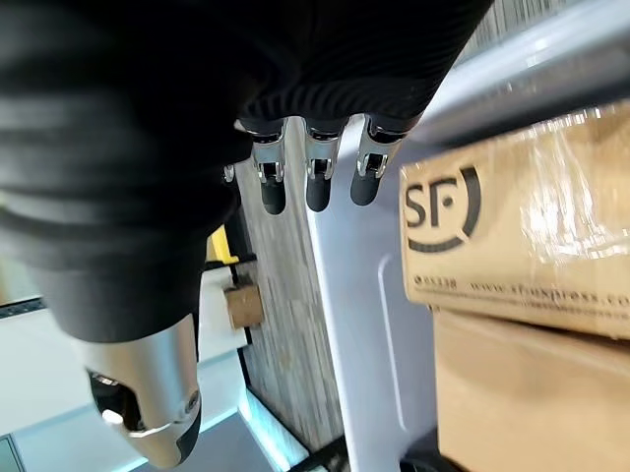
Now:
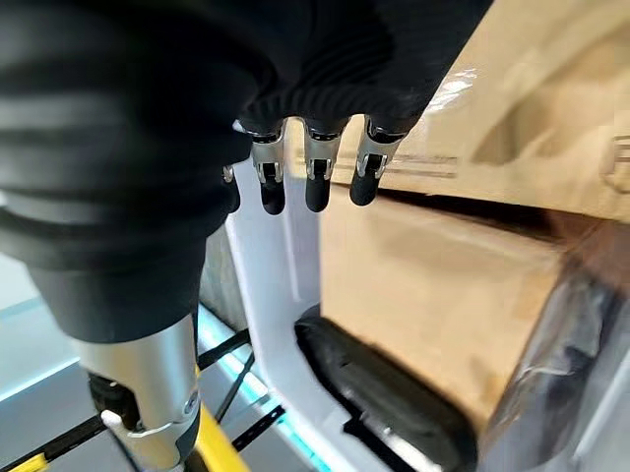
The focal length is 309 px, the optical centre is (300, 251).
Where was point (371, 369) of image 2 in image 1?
out of view
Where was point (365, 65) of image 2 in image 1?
on the gripper
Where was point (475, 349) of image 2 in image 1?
out of view
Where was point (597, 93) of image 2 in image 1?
out of view
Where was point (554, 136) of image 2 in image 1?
out of view
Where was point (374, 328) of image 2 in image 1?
out of view
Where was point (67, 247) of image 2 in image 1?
on the gripper
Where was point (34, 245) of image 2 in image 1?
on the gripper
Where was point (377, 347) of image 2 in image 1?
out of view
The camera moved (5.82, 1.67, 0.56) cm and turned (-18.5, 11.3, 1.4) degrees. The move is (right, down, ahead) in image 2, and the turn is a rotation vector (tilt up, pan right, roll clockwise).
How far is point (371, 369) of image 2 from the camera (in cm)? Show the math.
Same point in image 1: out of view, so can't triangulate
Depth by eye ≈ 37.0 cm
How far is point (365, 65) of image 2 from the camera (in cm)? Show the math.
Same point in image 1: it moves with the camera, so can't triangulate
Depth by eye ≈ 6.7 cm
